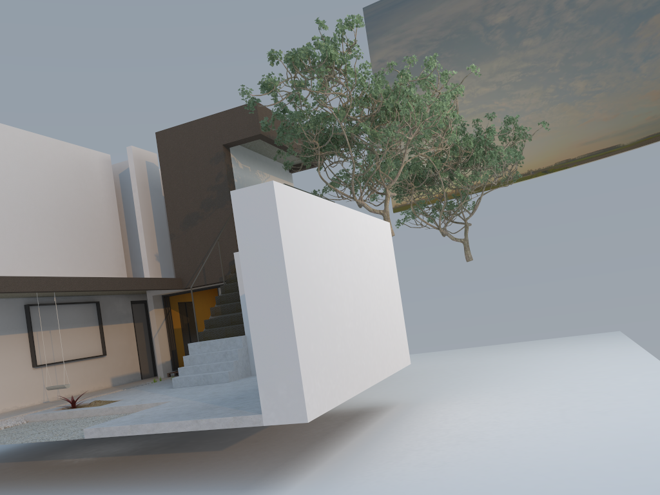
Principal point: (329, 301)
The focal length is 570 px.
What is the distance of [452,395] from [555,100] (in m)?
14.9

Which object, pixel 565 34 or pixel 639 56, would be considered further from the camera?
pixel 565 34

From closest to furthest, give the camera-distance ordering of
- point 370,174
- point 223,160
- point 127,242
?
1. point 370,174
2. point 223,160
3. point 127,242

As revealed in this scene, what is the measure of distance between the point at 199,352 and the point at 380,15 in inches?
755

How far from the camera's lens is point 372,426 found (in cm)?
798

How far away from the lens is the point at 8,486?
7.51 m

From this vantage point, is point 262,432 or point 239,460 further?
point 262,432

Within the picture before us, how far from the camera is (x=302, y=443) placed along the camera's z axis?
7561 mm

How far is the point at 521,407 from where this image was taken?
307 inches

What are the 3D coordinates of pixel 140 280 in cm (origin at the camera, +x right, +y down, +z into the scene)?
(-399, -43, 1200)

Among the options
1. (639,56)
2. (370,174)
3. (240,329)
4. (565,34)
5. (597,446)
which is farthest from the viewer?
(565,34)

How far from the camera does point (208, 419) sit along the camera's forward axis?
586cm

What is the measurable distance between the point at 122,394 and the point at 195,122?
646 cm

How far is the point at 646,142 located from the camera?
18.0 metres

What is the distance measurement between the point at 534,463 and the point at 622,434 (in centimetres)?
119

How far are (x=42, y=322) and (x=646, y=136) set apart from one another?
18055 mm

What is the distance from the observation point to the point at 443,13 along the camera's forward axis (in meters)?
22.5

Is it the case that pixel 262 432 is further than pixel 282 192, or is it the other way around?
pixel 262 432

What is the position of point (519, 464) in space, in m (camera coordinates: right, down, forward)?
(1.77, 1.52, 5.30)

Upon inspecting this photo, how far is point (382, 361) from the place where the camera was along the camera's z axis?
794 cm

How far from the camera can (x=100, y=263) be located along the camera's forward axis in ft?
44.9

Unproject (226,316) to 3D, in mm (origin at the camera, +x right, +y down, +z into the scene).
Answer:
(-1982, 297, 10903)

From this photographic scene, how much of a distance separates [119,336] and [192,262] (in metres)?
2.73
